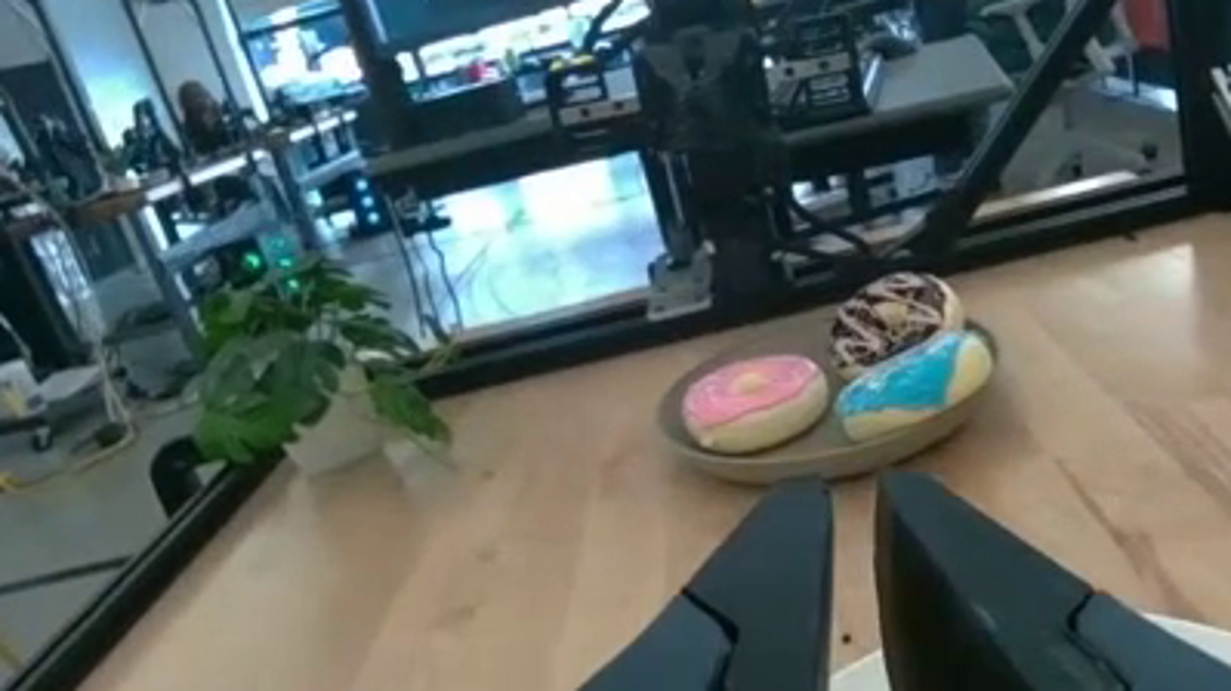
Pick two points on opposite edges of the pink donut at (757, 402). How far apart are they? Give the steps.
Real span ≈ 7.6 cm
Opposite edges: (689, 426), (824, 381)
Apparent span = √((824 − 689)² + (426 − 381)²) = 142 px
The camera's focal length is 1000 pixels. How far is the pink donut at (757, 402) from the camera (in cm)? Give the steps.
Depth = focal length × real span ÷ apparent span = 1000 × 7.6 ÷ 142 = 53.5 cm
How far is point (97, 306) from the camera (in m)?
3.450
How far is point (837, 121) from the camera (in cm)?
104.2
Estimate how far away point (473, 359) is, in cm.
76.3
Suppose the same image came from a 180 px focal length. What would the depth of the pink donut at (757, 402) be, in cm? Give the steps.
Depth = focal length × real span ÷ apparent span = 180 × 7.6 ÷ 142 = 9.6 cm
